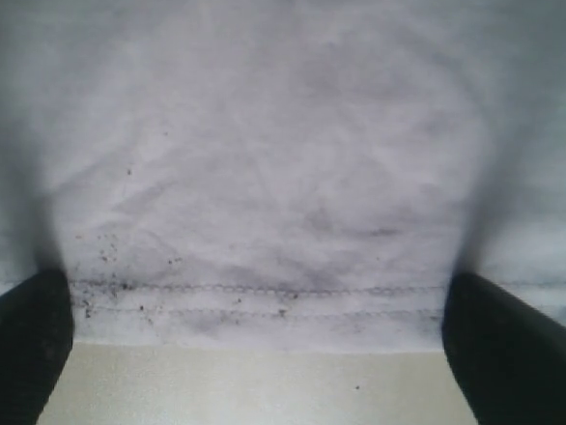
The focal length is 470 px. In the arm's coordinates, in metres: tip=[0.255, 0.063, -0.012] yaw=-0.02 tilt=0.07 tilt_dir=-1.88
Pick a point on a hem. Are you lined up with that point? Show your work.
Hem: pixel (268, 296)
Spot straight below the gripper: (264, 308)
Error right in the image ≈ 0.001 m
Error up in the image ≈ 0.005 m
Image right, in the arm's axes = (cos(yaw), sin(yaw)) = (cos(-0.02), sin(-0.02)) = (1.000, -0.020)
Image up, in the arm's axes = (-sin(yaw), cos(yaw)) = (0.020, 1.000)
Move = error right × image right + error up × image up = 0.001 × (1.000, -0.020) + 0.005 × (0.020, 1.000) = (0.001, 0.005) m
Target = tip + move = (0.255, 0.063) + (0.001, 0.005) = (0.256, 0.068) m
Distance to move = √(0.001² + 0.005²) = 0.005 m
Lined up (within 0.02 m)? 0.005 < 0.02, so yes
